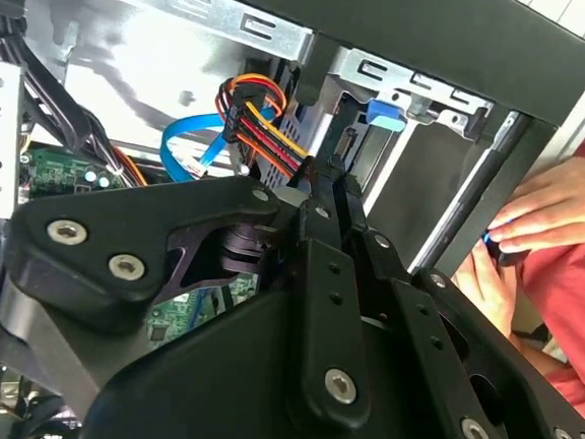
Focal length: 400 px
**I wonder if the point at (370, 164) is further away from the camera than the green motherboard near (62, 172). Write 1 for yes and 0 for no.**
0

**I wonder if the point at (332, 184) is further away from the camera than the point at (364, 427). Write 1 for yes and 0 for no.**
1

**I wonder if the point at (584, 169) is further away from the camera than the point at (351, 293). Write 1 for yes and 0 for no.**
1

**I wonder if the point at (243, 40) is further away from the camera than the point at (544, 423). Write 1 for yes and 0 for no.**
1

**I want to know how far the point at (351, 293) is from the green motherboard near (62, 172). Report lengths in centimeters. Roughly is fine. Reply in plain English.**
roughly 29 cm

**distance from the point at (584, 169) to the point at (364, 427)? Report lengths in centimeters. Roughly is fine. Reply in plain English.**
Roughly 49 cm in a straight line.

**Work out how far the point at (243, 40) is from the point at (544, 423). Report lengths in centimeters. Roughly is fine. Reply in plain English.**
That's roughly 13 cm.

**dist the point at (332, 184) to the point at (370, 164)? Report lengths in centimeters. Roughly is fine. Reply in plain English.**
Around 6 cm, point to point.

